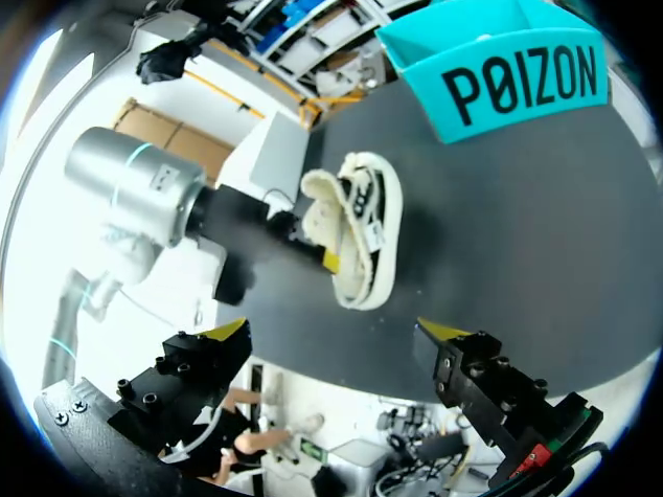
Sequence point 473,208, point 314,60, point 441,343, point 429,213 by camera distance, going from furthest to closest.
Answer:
point 314,60
point 429,213
point 473,208
point 441,343

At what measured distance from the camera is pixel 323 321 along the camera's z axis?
14.40 inches

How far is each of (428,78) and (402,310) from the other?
30.8 centimetres

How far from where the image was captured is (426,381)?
0.720 ft

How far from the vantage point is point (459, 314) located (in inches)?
8.81

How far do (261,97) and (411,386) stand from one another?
241.9 cm

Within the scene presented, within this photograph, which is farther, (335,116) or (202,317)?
(202,317)

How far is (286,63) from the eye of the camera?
65.22 inches

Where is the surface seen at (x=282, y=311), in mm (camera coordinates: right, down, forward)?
(-104, 133, 453)

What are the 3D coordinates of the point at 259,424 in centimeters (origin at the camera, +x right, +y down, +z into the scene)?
(-61.5, 150.2, 138.0)

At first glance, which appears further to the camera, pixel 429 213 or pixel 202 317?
pixel 202 317

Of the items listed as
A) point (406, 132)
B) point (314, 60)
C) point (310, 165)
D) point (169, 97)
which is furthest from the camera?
point (314, 60)

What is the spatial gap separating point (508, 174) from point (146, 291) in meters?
1.71

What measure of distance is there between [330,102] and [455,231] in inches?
93.42

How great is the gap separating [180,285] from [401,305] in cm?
149.3

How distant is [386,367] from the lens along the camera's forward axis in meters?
0.26

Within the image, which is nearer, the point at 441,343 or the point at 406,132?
the point at 441,343

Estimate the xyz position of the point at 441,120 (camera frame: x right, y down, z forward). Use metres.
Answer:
(0.163, -0.188, 0.259)

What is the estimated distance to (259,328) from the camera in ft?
1.63

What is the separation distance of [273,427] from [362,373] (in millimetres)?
1729

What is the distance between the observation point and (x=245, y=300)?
0.58 m

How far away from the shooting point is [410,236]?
304 mm

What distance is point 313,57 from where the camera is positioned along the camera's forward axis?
1597mm
